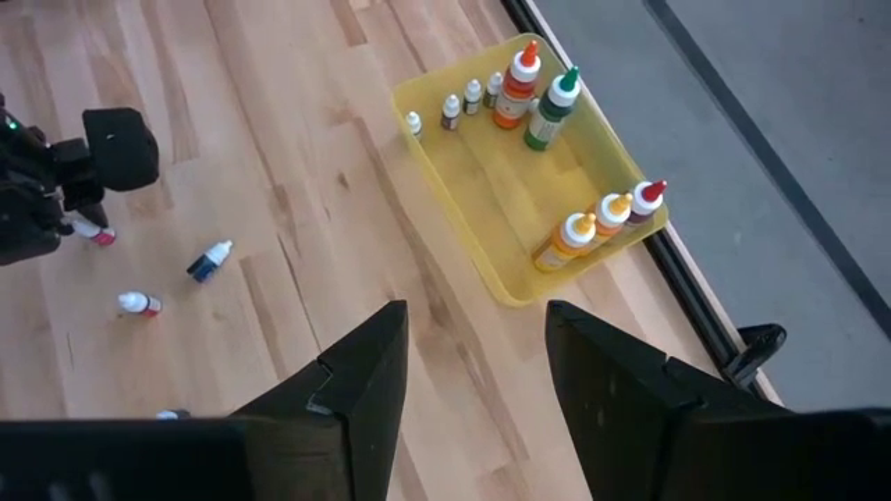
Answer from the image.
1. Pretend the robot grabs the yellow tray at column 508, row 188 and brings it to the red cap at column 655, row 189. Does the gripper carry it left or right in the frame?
right
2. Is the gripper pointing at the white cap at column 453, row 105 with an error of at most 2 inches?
Yes
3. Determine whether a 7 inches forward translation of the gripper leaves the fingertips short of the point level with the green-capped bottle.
Yes
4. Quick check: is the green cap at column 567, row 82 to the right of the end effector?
Yes
